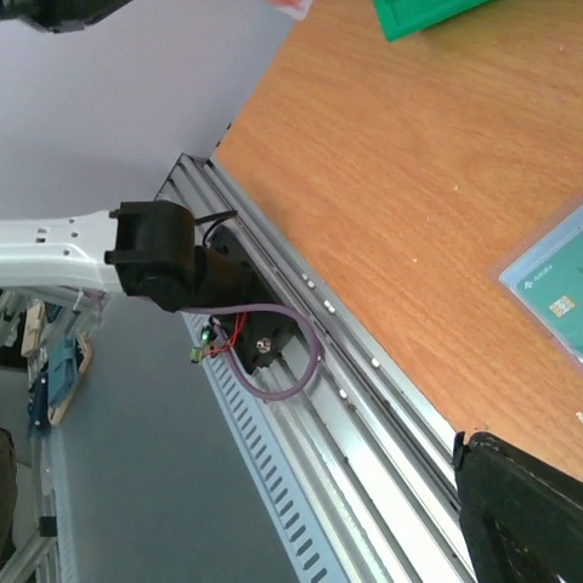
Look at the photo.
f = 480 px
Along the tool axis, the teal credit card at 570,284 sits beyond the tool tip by 17.1 centimeters.
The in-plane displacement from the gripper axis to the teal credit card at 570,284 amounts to 18.9 centimeters to the right and 4.2 centimeters down.
